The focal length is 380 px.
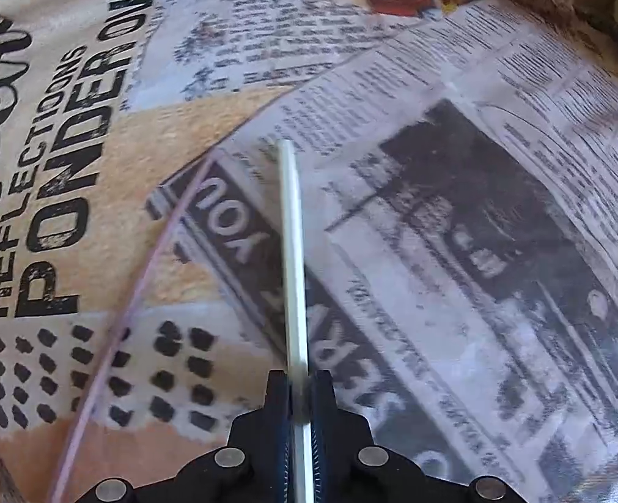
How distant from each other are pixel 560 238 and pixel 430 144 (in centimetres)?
7.4

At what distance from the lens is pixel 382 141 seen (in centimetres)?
16.4

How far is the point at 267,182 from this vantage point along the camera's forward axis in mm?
158

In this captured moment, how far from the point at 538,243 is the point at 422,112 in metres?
0.083

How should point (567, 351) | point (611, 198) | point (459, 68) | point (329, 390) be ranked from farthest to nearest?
point (459, 68) → point (611, 198) → point (567, 351) → point (329, 390)

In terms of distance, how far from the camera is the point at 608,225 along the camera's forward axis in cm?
14.7

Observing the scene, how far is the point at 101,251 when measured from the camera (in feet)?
0.489

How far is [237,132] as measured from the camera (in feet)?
0.560

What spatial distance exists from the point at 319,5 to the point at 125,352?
23.8 cm

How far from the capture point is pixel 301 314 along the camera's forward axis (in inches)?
5.05

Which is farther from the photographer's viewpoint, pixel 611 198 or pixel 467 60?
pixel 467 60

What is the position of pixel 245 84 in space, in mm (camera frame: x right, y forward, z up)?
(-33, 185, 90)

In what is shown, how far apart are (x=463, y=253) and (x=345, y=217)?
0.049m

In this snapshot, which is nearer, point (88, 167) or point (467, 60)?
point (88, 167)

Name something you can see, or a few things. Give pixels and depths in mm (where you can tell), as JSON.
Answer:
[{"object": "thin pink stick", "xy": [111, 341], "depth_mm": 133}, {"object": "white stick-like utensil", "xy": [292, 228], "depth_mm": 142}, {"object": "table", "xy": [610, 437]}]

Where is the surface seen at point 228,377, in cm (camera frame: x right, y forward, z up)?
(-2.9, 12.7, -4.4)

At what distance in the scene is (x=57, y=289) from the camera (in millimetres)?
143

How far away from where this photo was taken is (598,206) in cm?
15.0
